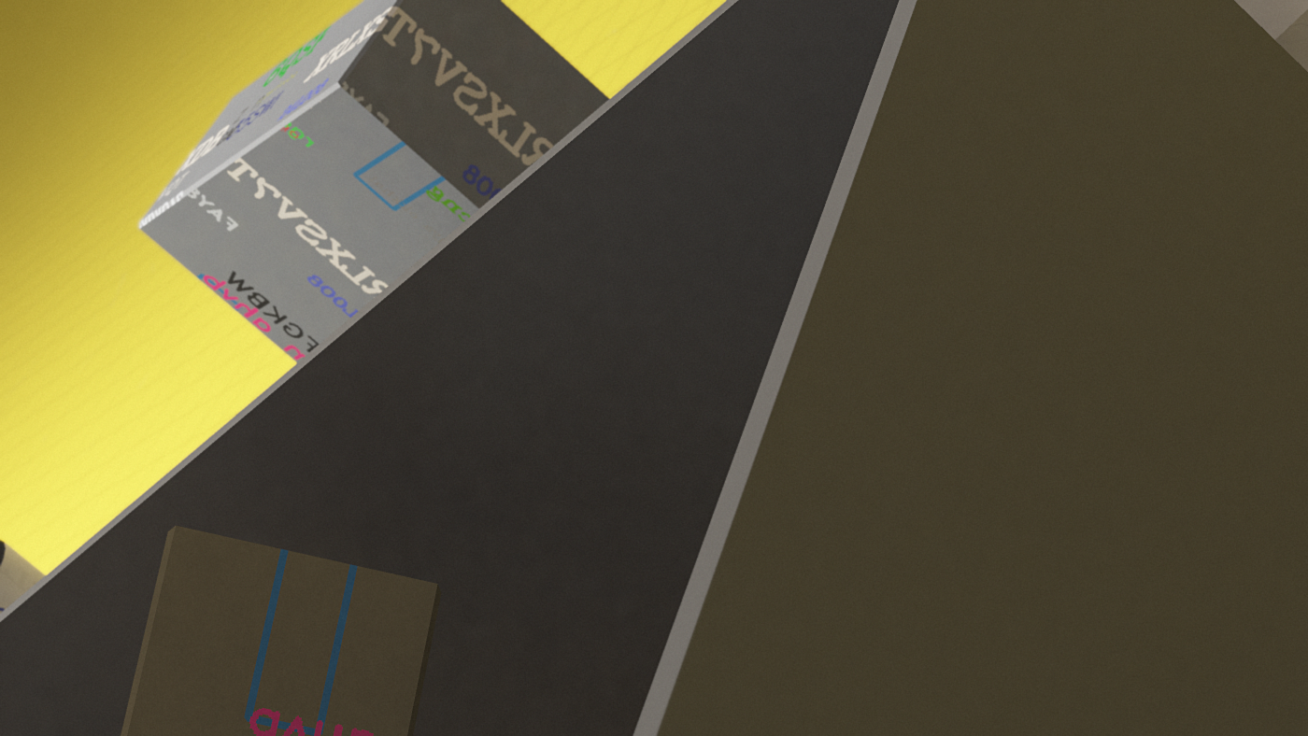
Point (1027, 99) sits 16in from the camera.
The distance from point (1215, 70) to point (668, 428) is 4in.
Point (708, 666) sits 13in from the camera.
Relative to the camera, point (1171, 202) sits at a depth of 17in.
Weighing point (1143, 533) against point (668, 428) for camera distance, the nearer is point (1143, 533).
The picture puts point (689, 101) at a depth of 19in.
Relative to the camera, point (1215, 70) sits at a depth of 18in.
